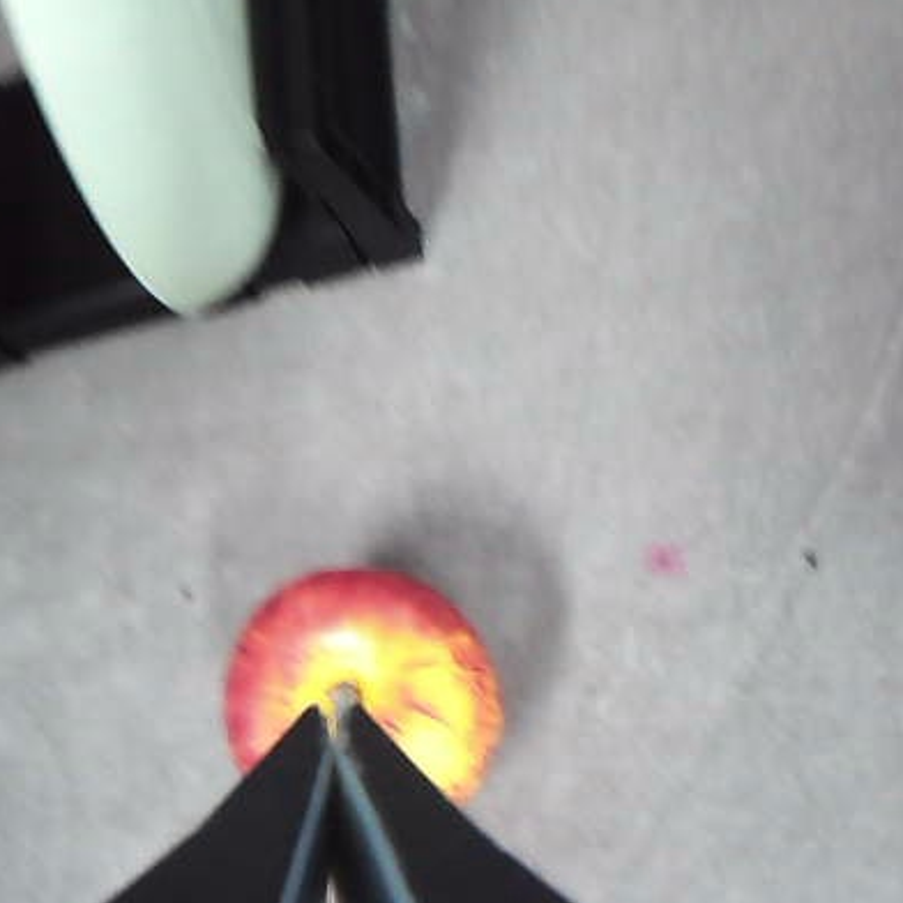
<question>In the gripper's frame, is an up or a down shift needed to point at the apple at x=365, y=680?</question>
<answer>down</answer>
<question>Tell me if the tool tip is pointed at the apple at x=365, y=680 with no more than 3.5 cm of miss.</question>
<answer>no</answer>
